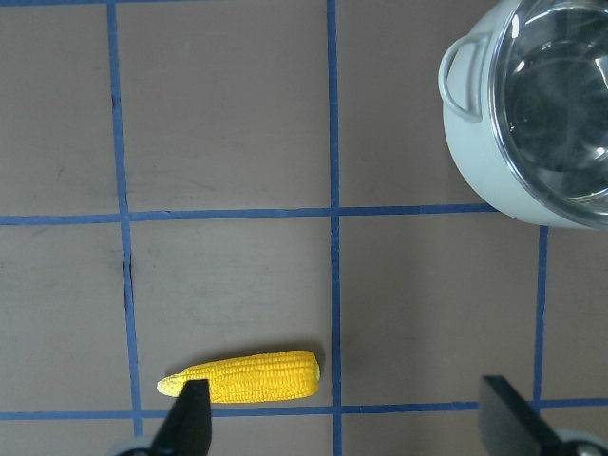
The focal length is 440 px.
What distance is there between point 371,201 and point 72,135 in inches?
13.62

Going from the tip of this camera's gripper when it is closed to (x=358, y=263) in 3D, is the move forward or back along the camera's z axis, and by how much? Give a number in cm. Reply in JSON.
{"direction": "forward", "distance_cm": 34.9}

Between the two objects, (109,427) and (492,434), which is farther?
(109,427)

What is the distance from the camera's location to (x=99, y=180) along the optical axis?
0.499 metres

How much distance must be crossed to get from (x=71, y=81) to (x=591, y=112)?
55.2 cm

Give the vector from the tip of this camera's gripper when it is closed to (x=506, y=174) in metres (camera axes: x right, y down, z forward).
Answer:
(0.156, -0.103, 0.212)

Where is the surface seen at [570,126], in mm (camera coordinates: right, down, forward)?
(266, -102, 445)

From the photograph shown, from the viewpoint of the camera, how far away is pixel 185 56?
48.5 cm

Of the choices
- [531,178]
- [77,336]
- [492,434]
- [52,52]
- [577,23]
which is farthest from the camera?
[77,336]

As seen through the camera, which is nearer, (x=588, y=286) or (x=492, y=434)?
(x=492, y=434)

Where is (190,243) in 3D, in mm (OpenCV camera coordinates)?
(-136, 19, 507)

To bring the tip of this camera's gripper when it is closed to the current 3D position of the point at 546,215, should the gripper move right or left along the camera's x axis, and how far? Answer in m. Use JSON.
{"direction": "right", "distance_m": 0.196}

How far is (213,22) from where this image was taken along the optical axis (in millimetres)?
481

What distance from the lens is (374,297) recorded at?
0.514 m

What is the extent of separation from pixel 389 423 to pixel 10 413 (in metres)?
0.458

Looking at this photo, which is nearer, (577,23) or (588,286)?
(577,23)

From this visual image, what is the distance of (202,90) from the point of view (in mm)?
489

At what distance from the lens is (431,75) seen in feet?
1.597

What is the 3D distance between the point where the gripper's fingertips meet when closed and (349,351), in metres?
0.373

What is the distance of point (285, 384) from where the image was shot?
47.6 cm

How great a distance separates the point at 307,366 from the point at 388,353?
4.07 inches

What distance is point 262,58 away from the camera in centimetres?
48.5

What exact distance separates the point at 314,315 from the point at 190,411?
398mm

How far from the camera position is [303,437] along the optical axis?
0.532 m

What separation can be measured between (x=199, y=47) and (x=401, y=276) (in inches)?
13.54

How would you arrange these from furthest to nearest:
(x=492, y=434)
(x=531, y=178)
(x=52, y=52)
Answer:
(x=52, y=52) > (x=531, y=178) > (x=492, y=434)

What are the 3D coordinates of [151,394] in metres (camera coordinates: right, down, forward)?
(-0.188, 0.201, 0.526)
